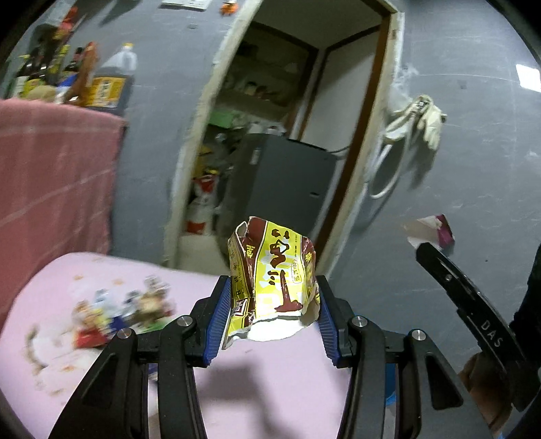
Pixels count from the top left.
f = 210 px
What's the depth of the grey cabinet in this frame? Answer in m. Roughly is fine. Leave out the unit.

1.17

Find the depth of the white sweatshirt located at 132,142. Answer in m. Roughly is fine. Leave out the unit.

white sweatshirt not visible

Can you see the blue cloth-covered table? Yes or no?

no

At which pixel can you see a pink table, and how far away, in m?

269,383, 0.18 meters

